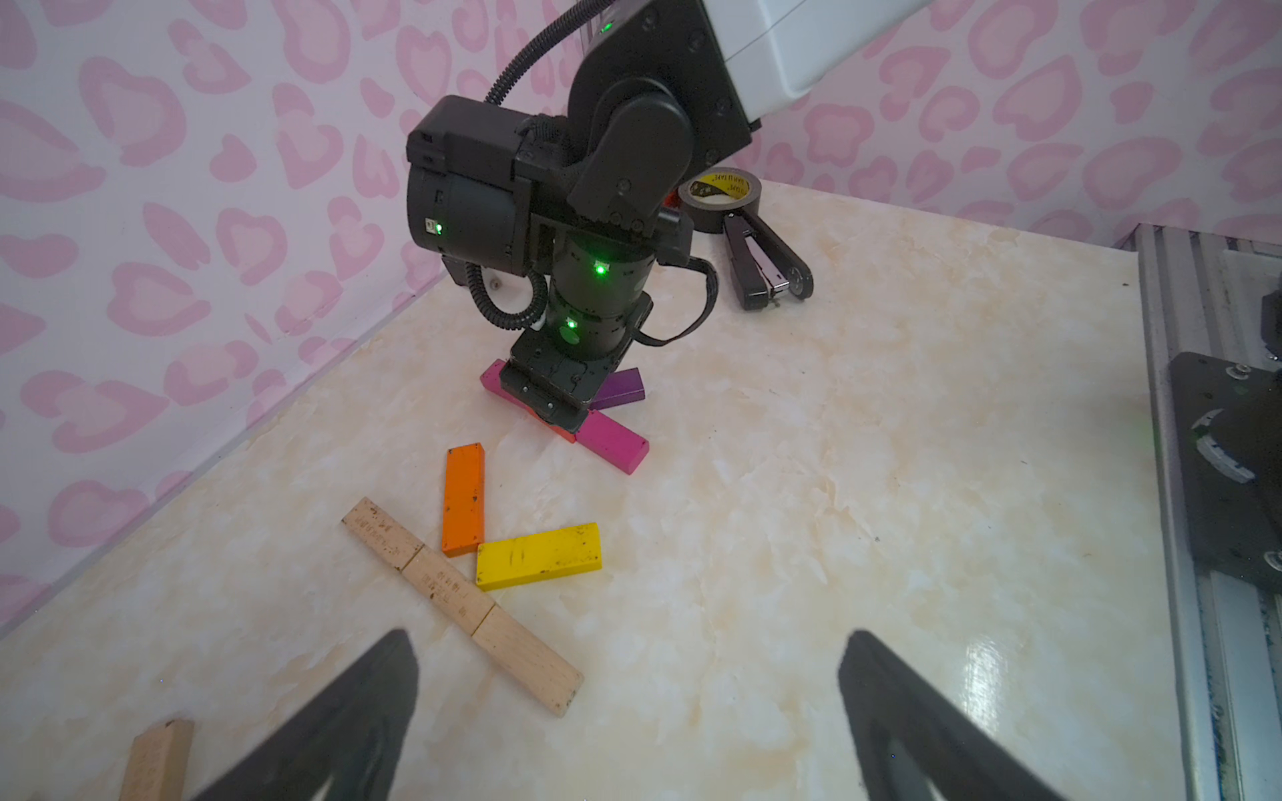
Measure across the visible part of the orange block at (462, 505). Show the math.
Physical size: about 8.8 cm
Edge pixels: (462, 446), (462, 555)
Apparent size = 555 - 446 = 109 px
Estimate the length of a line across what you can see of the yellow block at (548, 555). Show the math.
Physical size: about 9.2 cm
Edge pixels: (476, 570), (600, 545)
Apparent size = sqrt((600 - 476)^2 + (570 - 545)^2) = 126 px
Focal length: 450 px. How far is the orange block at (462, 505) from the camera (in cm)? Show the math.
Depth = focal length * physical size / apparent size = 450 * 8.8 / 109 = 36.3 cm
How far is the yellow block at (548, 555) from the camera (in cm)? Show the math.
Depth = focal length * physical size / apparent size = 450 * 9.2 / 126 = 32.9 cm
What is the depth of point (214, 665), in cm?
31.7
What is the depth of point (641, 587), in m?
0.322
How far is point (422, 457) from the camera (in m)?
0.408
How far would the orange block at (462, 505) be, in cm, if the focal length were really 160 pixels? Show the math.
Depth = focal length * physical size / apparent size = 160 * 8.8 / 109 = 12.9 cm
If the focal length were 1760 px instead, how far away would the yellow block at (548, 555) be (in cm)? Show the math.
Depth = focal length * physical size / apparent size = 1760 * 9.2 / 126 = 128.5 cm
